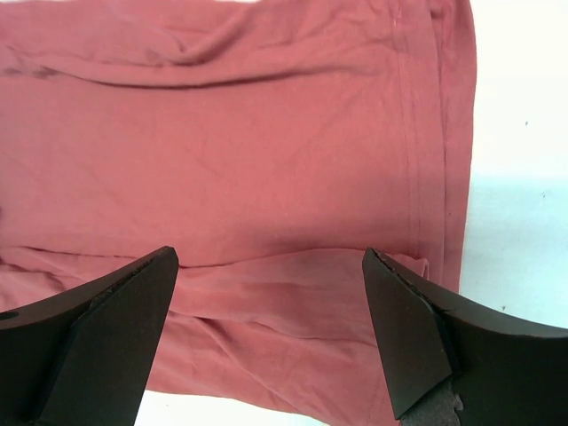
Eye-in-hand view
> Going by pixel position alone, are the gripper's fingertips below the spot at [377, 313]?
no
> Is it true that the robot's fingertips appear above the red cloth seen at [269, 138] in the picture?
no
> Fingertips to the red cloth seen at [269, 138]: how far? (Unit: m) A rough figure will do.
0.11 meters
